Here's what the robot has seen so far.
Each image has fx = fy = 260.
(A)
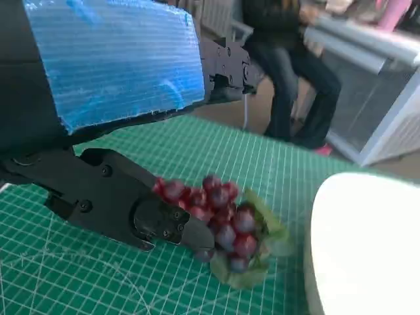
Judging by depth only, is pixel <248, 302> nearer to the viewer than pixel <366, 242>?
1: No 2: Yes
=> 2
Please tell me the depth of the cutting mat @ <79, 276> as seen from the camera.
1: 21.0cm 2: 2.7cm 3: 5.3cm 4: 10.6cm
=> 1
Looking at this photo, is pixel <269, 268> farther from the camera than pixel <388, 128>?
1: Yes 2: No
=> 2
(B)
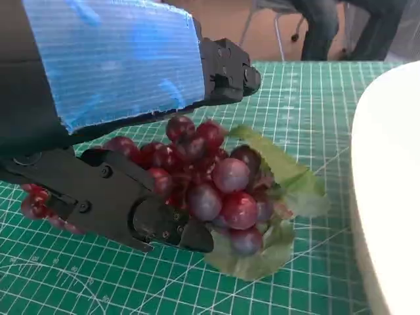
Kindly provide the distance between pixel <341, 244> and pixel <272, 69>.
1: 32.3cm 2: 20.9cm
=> 2
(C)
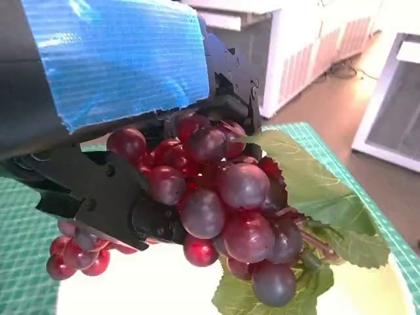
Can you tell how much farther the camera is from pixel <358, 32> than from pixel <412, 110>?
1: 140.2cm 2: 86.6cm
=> 1
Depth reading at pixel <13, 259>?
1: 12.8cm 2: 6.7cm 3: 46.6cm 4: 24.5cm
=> 4
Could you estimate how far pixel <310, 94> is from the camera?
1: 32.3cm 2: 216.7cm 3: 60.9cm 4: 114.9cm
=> 2
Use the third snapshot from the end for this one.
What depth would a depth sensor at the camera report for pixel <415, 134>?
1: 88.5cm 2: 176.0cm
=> 2
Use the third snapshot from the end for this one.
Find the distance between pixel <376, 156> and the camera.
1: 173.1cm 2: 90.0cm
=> 1
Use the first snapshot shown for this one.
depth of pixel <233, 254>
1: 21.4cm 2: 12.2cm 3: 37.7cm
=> 1
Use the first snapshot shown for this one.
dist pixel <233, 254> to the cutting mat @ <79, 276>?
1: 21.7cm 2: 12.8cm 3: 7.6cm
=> 2
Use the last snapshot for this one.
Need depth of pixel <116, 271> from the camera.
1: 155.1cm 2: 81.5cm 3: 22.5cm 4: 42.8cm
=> 3
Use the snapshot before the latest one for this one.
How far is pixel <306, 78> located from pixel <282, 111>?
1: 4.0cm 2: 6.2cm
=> 2
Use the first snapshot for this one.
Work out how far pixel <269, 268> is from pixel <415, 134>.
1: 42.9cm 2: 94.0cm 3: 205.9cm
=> 3
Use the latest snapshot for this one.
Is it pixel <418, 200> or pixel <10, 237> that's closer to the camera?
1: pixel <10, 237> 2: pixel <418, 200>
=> 1
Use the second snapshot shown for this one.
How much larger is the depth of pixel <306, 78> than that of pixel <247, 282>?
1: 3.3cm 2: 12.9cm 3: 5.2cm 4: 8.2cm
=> 2
